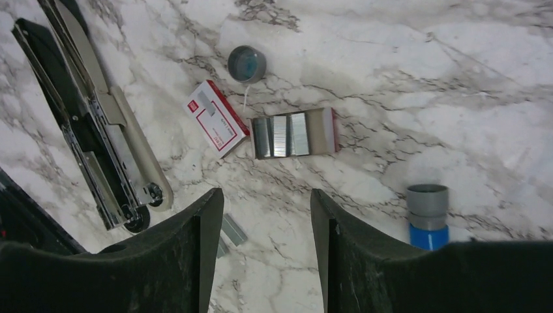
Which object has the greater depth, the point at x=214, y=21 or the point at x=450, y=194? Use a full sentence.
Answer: From the camera's viewpoint, the farther of the point at x=214, y=21 and the point at x=450, y=194 is the point at x=214, y=21.
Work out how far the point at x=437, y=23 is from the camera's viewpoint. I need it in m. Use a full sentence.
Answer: The point at x=437, y=23 sits 0.208 m from the camera.
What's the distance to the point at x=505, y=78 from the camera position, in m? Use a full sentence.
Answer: Looking through the camera, the point at x=505, y=78 is about 0.198 m away.
